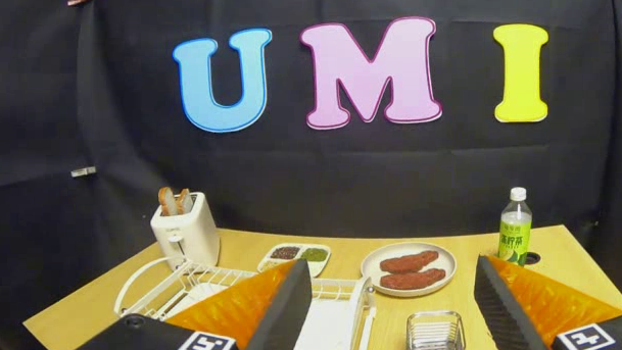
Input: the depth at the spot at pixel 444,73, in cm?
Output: From the viewpoint of this photo, the spot at pixel 444,73 is 76.5 cm away.
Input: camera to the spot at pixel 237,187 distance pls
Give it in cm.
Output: The depth of the spot at pixel 237,187 is 99.9 cm.
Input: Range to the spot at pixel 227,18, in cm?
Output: Looking through the camera, the spot at pixel 227,18 is about 84.8 cm away.
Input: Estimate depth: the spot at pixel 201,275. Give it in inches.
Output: The camera is separated from the spot at pixel 201,275 by 29.7 in.
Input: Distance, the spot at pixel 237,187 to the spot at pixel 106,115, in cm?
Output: The direct distance between the spot at pixel 237,187 and the spot at pixel 106,115 works out to 58.6 cm.
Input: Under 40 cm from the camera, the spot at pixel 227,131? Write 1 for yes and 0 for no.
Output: 0
